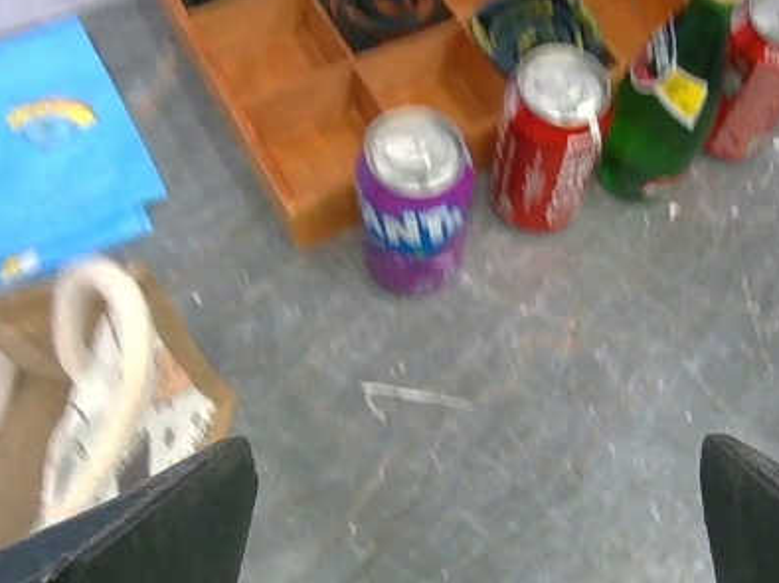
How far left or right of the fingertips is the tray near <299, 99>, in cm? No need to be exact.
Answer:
left: 12 cm
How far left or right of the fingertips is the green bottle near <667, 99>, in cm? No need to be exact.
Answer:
right: 11 cm
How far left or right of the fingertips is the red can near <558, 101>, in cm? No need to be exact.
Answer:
right: 5 cm
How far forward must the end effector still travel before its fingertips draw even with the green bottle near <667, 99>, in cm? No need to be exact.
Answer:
32 cm
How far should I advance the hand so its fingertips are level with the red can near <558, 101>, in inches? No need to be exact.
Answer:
12 in
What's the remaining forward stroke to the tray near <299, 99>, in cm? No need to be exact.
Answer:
38 cm
